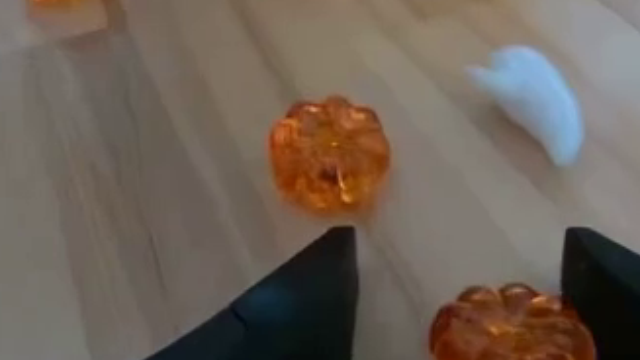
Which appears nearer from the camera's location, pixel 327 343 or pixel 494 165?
pixel 327 343

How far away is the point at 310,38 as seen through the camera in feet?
0.500

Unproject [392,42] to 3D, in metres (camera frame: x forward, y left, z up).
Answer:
(0.151, -0.018, 0.033)

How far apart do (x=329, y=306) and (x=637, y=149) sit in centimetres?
7.8

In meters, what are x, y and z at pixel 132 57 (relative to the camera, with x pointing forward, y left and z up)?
(0.148, 0.042, 0.028)

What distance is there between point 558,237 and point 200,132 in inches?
2.87

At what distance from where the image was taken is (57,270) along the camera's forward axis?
111 mm

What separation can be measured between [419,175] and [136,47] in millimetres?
74

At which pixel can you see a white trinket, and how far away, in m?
(533, 100), 0.125 m

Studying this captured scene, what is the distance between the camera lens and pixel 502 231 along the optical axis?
0.113 m

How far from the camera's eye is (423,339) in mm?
100

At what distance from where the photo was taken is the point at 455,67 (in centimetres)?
14.4

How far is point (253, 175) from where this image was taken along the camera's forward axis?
0.123 m

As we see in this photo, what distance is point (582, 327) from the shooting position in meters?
0.088

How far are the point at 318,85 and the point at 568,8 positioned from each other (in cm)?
7.2

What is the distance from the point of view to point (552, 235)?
0.111 m

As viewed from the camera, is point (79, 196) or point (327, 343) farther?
point (79, 196)

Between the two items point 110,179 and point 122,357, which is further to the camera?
point 110,179
